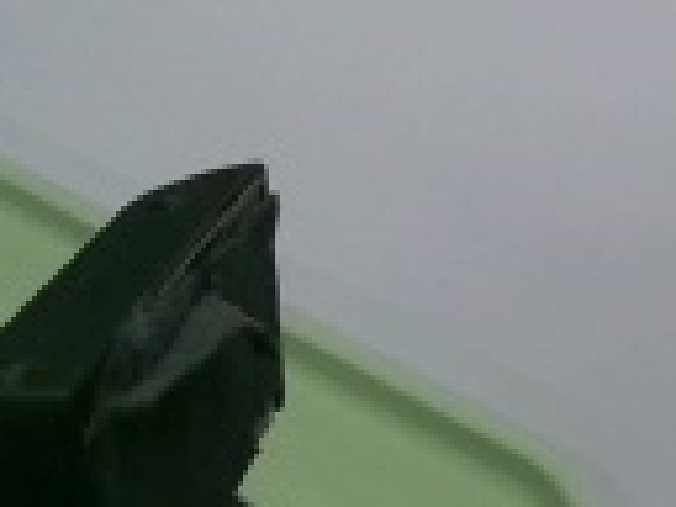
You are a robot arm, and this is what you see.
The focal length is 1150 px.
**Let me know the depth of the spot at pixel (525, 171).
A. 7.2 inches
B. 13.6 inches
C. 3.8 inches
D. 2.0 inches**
B

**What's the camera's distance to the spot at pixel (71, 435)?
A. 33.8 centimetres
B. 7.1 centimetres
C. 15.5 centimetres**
B

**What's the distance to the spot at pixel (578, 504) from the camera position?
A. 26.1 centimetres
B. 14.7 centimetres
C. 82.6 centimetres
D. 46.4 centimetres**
A

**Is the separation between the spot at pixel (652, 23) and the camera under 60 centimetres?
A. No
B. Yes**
B

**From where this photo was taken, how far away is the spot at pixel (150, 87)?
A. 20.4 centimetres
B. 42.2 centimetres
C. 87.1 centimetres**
B

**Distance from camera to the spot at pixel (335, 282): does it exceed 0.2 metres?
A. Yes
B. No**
A

